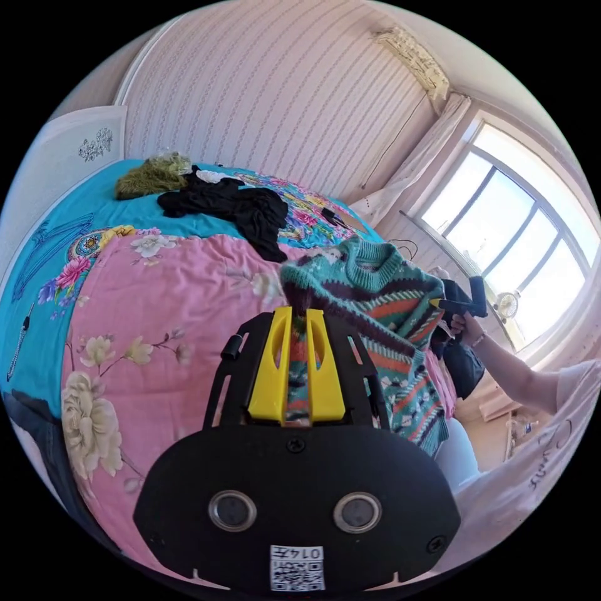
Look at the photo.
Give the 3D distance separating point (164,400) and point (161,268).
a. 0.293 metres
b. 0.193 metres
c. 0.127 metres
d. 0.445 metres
a
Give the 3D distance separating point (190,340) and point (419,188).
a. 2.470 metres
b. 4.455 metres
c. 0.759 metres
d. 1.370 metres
a
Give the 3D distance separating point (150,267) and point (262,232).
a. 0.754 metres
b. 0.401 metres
b
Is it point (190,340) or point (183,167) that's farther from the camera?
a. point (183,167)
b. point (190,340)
a
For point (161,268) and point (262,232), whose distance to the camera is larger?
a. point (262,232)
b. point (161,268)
a
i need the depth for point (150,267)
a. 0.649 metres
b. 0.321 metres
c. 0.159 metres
b
